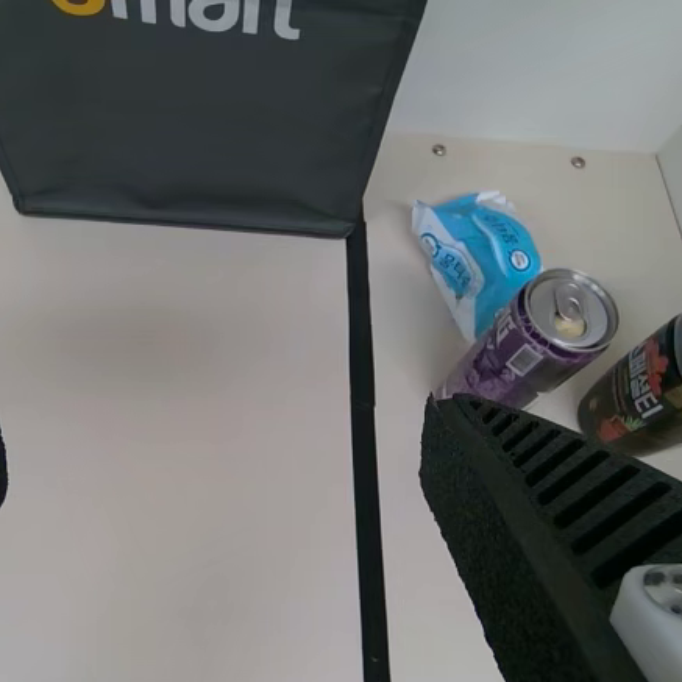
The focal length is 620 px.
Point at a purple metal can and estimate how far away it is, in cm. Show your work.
Position in the image: (559, 323)
Edges: (496, 319), (560, 383)
Span in pixels = √((560 − 496)² + (383 − 319)²) = 91 px
Actual span ≈ 5.2 cm
Depth = focal length × actual span ÷ span in pixels = 620 × 5.2 ÷ 91 = 35.4 cm
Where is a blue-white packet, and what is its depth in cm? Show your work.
Position in the image: (483, 256)
Edges: (434, 276), (525, 229)
Span in pixels = √((525 − 434)² + (276 − 229)²) = 102 px
Actual span ≈ 7.9 cm
Depth = focal length × actual span ÷ span in pixels = 620 × 7.9 ÷ 102 = 48.0 cm
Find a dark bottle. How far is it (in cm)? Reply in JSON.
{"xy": [681, 389], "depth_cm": 37.2}
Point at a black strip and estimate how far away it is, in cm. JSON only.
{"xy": [358, 281], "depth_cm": 51.6}
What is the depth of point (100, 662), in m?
0.382
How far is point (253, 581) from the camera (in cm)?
40.9
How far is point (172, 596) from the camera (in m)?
0.401
